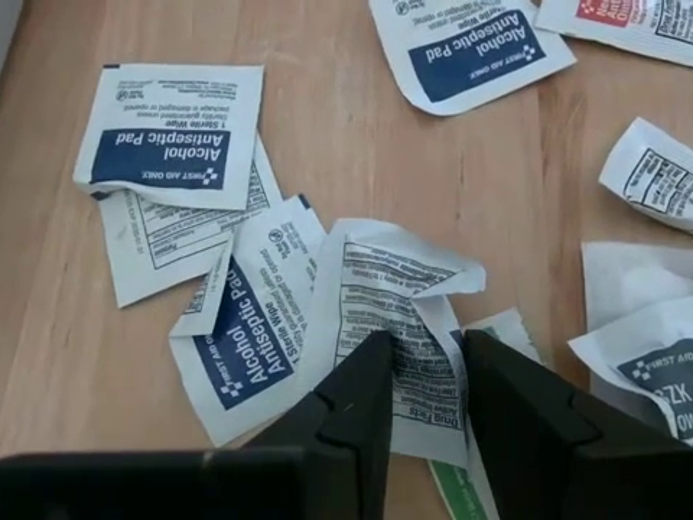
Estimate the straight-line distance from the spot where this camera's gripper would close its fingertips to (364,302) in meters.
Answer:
0.018

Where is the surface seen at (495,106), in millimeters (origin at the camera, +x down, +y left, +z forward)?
(-44, -43, 132)

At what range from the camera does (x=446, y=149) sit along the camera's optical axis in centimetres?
13.0

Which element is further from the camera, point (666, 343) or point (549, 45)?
point (549, 45)

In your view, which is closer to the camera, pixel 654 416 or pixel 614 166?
pixel 654 416

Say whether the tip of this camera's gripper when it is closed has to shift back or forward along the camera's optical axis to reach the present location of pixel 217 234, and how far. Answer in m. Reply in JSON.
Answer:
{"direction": "forward", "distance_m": 0.021}

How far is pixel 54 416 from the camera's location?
0.400 ft

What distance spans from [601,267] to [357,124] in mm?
77

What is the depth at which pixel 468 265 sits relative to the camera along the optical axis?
10.9 centimetres

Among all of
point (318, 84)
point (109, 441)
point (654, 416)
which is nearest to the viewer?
point (654, 416)

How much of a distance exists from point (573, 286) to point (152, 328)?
0.358ft

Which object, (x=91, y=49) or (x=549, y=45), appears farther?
(x=91, y=49)

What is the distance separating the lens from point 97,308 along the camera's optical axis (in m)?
0.129

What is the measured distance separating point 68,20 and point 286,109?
0.085 m

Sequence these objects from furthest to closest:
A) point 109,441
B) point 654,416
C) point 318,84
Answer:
1. point 318,84
2. point 109,441
3. point 654,416

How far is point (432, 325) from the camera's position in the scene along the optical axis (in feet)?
0.344

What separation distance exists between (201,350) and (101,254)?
4.2 centimetres

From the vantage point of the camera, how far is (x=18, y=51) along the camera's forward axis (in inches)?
6.29

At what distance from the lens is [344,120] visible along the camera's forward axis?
0.137 m

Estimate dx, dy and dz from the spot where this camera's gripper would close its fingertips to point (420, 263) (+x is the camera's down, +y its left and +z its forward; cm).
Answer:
(-1.9, 0.0, 0.3)

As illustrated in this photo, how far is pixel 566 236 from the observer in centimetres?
11.8

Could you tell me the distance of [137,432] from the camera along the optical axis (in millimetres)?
118

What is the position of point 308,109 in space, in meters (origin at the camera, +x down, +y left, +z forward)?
(-0.045, 0.011, 0.140)

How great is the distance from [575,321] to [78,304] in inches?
5.11

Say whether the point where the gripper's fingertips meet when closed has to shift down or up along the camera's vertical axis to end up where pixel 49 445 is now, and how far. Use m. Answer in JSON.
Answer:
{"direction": "down", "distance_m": 0.026}

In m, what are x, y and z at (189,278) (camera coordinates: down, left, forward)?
(0.005, 0.041, 0.126)
